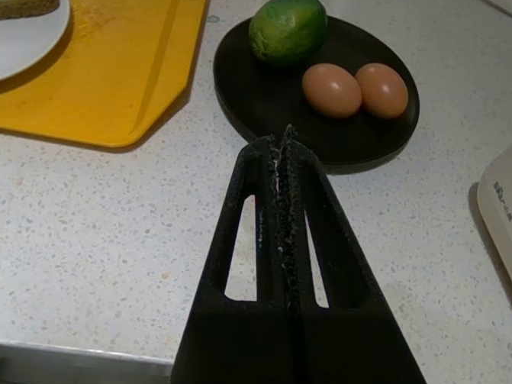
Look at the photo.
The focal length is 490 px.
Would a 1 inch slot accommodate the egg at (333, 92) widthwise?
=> No
